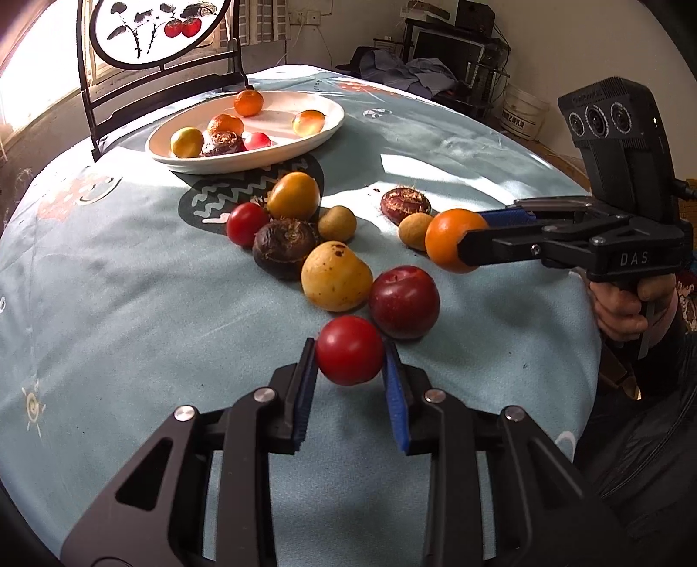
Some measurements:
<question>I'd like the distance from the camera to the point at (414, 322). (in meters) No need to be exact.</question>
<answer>The point at (414, 322) sits about 0.13 meters away.</answer>
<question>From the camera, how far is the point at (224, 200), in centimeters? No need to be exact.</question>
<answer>Roughly 21 centimeters.</answer>
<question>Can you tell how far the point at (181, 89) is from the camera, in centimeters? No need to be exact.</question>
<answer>It's roughly 37 centimeters from the lens.</answer>
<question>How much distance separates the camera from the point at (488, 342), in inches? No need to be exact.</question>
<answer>I'd estimate 6 inches.</answer>
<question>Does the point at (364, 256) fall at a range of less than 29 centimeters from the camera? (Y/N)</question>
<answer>Y</answer>
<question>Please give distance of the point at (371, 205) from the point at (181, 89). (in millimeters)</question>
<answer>Just about 520 millimeters.</answer>
